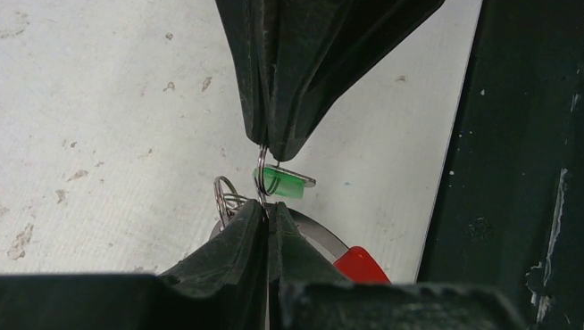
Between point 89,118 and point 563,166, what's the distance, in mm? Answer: ~293 millimeters.
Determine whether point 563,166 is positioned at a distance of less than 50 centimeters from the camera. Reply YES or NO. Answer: YES.
